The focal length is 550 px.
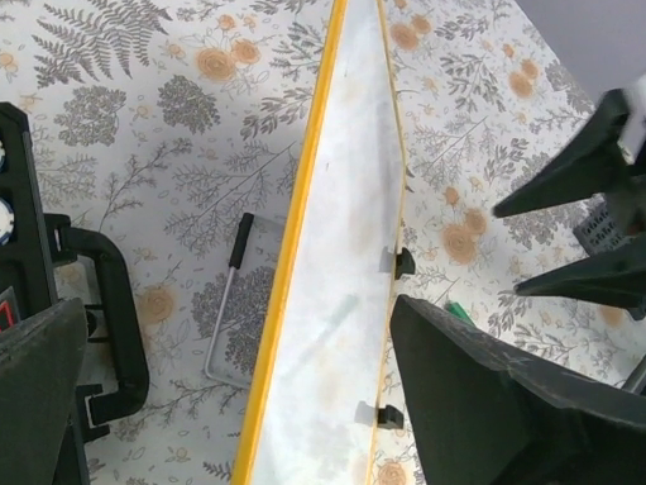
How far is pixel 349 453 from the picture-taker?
13.47 inches

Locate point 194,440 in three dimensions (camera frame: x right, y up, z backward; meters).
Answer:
(-0.099, -0.151, -0.405)

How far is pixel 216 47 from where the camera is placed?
539mm

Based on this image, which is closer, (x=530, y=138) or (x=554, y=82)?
(x=530, y=138)

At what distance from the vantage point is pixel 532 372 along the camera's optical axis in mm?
98

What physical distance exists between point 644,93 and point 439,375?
26.3 centimetres

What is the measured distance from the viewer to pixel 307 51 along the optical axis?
23.50 inches

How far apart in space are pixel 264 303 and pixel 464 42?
46.8cm

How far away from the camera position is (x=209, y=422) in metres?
0.415

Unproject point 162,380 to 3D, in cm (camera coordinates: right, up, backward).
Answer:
(-12.5, -10.7, -40.7)

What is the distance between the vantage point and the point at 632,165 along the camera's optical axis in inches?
15.75

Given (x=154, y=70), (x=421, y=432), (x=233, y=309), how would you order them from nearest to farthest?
(x=421, y=432) → (x=233, y=309) → (x=154, y=70)

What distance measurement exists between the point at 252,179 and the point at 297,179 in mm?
273

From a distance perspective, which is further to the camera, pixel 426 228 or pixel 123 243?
pixel 426 228

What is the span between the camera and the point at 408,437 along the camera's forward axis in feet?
1.633

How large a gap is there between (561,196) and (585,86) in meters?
0.537

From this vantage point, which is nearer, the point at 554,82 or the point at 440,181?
the point at 440,181

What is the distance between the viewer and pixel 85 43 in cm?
46.9

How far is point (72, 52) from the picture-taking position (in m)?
0.461

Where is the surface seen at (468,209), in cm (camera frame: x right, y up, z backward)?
(15.8, 3.7, -63.2)

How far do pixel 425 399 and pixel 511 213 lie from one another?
0.342m

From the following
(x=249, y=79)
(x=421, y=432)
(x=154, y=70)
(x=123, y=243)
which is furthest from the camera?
(x=249, y=79)

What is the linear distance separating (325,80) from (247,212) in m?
0.241
